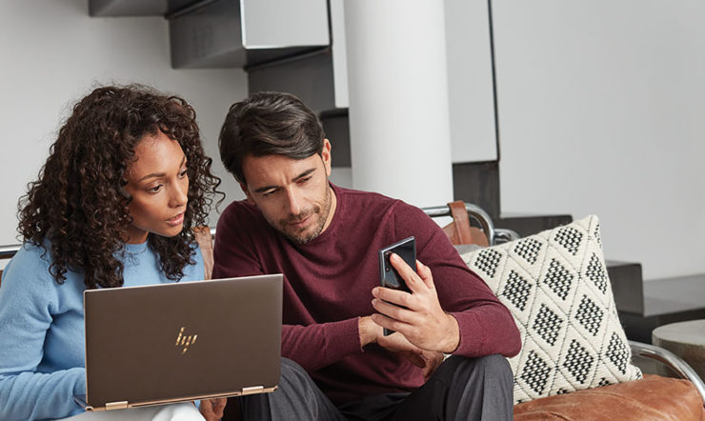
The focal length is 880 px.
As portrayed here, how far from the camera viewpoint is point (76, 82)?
3.89 m

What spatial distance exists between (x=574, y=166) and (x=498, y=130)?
2.46 feet

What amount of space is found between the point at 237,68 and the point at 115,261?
8.81 feet

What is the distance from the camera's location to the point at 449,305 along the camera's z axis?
6.10 ft

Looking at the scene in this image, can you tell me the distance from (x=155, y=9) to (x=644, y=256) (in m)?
2.73

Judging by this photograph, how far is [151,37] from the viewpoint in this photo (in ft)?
13.4

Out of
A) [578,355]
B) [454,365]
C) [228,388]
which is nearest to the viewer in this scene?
[228,388]

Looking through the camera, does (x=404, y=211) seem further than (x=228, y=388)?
Yes

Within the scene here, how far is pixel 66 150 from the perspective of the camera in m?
1.63

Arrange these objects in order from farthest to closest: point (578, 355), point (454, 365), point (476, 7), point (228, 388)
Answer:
point (476, 7) > point (578, 355) > point (454, 365) > point (228, 388)

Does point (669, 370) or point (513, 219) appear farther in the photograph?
point (513, 219)

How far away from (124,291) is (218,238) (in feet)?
2.16

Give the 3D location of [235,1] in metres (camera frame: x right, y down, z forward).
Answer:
(-0.46, -0.83, 3.47)

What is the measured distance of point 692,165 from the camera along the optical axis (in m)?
4.63

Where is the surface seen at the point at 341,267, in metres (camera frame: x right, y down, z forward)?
(-0.02, 0.12, 1.93)

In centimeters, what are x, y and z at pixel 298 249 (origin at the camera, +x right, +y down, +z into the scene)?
(-12, 9, 195)

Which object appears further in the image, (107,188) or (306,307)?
(306,307)

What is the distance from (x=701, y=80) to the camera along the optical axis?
15.1 ft

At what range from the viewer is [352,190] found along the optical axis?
2.04 meters

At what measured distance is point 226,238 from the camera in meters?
1.97

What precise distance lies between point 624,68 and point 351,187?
5.38ft

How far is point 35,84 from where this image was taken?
382cm

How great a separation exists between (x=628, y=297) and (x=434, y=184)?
1.11 meters
